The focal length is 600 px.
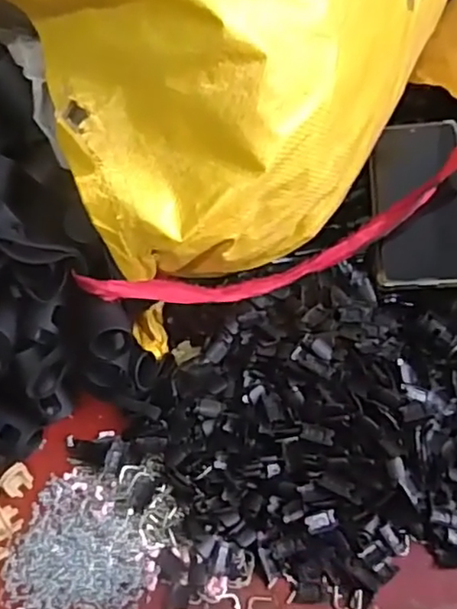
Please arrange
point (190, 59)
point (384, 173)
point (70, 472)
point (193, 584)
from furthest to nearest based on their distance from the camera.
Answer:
point (384, 173) → point (70, 472) → point (193, 584) → point (190, 59)

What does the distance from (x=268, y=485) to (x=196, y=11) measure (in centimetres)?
31.1

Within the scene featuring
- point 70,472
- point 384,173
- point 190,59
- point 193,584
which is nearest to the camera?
point 190,59

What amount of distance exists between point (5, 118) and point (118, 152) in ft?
0.31

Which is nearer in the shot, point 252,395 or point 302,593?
point 302,593

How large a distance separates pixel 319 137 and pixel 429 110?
0.825 feet

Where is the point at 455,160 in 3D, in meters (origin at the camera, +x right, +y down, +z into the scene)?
(0.187, -0.118, 0.531)

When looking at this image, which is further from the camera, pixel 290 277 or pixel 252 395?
pixel 290 277

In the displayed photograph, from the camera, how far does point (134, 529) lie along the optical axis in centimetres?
41.6

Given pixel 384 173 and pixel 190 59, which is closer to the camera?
pixel 190 59

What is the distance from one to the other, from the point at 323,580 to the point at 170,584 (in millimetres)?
109

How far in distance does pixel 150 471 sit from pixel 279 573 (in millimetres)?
118

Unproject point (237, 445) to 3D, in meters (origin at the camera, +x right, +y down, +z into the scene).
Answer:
(0.006, 0.107, 0.449)

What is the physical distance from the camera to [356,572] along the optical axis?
41.4cm

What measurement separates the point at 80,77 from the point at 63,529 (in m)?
0.31

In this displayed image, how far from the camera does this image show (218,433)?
0.45m

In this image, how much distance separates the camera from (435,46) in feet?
2.13

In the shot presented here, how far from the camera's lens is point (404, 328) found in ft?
1.64

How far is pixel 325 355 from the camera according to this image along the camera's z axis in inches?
18.39

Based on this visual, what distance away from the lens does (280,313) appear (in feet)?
1.63

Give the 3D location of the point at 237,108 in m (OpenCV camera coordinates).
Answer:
(0.004, -0.115, 0.374)

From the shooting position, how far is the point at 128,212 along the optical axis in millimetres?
394

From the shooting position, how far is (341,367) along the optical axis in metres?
0.47
